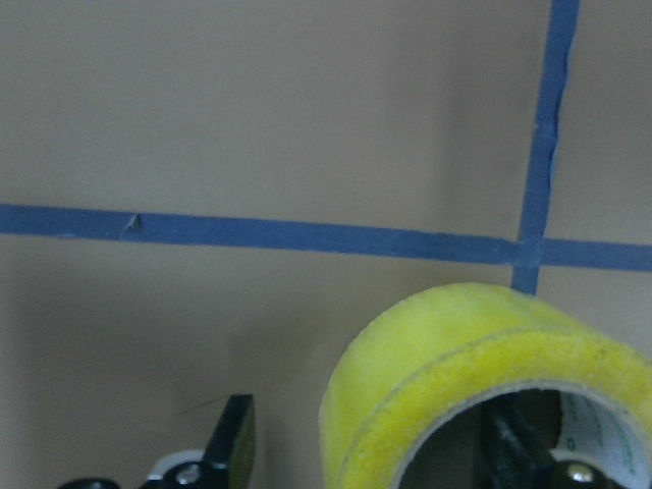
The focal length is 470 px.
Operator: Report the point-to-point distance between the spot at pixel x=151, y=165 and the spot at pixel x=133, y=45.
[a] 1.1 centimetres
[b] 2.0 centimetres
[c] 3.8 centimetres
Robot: c
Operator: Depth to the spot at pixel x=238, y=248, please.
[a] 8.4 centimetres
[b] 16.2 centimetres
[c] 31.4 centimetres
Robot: b
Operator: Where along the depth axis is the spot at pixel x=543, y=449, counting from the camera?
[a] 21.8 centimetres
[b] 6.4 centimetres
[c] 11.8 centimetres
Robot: c
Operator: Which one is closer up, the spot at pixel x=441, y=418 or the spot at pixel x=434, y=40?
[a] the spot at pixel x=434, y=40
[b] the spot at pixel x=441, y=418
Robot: b
